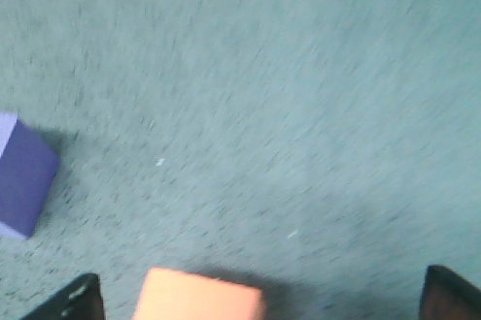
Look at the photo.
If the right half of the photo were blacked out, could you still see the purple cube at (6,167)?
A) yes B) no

A

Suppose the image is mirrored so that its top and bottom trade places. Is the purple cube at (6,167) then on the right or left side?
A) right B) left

B

